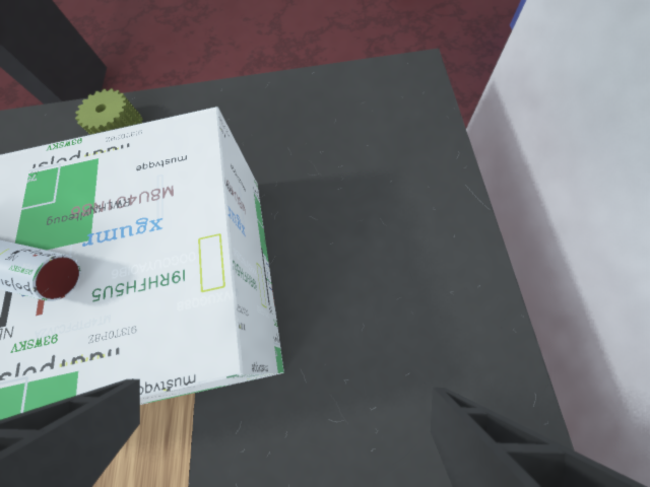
closest to lens, the gear at pixel [107, 113] or the box at pixel [139, 264]:
The box
the spot at [142, 130] z distance from camera:
15.8 cm
depth reading for the spot at [492, 27]:
141.7 cm
the spot at [410, 47] depth estimate:
141.4 cm
lens-to-spot at [185, 185] distance:
14.4 cm
the spot at [217, 101] distance from lens:
26.3 cm
